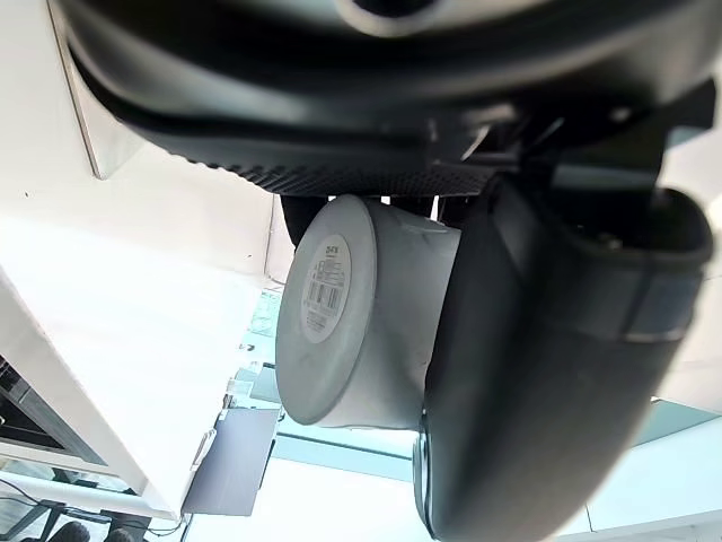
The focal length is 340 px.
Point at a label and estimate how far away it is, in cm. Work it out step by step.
Position in the image: (327, 282)
Opposite edges: (315, 342), (337, 234)
Apparent span = √((337 − 315)² + (342 − 234)²) = 110 px
True span ≈ 3.2 cm
Distance = focal length × true span / apparent span = 340 × 3.2 / 110 = 9.9 cm
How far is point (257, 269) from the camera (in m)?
0.883
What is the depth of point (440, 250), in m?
0.093
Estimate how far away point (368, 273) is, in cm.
8.4
